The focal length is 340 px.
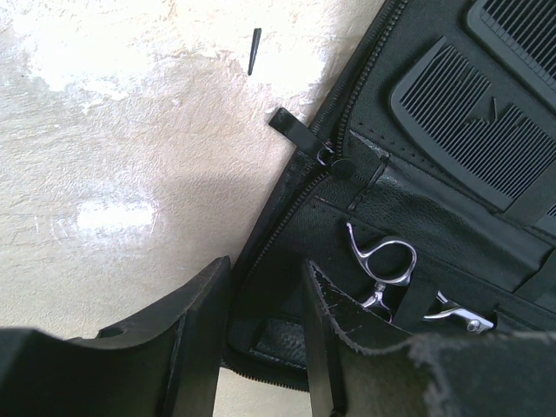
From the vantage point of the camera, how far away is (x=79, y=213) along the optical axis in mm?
131

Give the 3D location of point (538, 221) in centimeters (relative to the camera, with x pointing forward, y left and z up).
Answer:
(16.0, -12.2, -0.5)

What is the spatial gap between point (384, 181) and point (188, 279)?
9.5 centimetres

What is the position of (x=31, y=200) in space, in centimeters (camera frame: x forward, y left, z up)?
(12.6, 9.5, 0.4)

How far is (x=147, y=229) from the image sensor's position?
138mm

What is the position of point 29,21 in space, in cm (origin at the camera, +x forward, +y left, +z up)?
(10.8, 8.2, 6.1)

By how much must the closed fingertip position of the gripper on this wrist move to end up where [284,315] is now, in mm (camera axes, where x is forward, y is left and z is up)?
(11, -9, -25)

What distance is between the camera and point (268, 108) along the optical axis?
133mm

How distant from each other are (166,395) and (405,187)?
0.391ft

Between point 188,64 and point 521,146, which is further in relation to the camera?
point 521,146

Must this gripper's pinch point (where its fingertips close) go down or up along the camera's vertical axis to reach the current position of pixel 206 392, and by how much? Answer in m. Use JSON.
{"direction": "down", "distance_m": 0.030}

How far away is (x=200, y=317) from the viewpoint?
9.2cm

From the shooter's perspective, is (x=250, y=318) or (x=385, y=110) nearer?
(x=385, y=110)

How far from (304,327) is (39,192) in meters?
0.111

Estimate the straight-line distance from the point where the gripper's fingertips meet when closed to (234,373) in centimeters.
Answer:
5.7

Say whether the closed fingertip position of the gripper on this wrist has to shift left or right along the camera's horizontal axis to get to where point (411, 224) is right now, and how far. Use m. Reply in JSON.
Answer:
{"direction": "right", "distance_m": 0.066}

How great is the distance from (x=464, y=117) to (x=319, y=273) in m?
0.084

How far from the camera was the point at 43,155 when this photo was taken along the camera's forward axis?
12.2 centimetres

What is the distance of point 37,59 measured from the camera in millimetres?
112

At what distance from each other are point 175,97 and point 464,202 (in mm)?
132

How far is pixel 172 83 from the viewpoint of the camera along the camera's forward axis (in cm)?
12.3

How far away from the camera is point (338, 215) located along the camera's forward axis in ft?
0.477

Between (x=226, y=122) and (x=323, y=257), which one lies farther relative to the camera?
(x=323, y=257)

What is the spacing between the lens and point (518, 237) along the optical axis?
0.169 meters

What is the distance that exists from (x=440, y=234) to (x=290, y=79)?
9.9 cm
